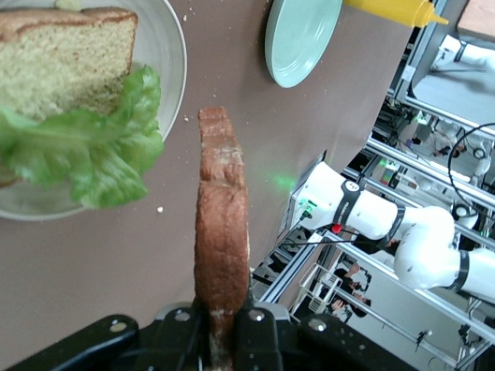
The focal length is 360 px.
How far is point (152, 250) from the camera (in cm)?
49.5
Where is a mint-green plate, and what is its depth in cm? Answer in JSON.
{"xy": [308, 1], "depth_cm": 52.3}
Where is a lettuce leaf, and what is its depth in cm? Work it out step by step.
Location: (98, 151)
Edge pixels: (7, 166), (157, 129)
Size in pixels = √((157 − 7)² + (166 − 129)²) = 154 px
Actual size ≈ 9.9 cm
Distance = focal length × actual size / size in pixels = 360 × 9.9 / 154 = 23.1 cm
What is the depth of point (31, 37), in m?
0.201
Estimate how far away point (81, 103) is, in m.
0.260
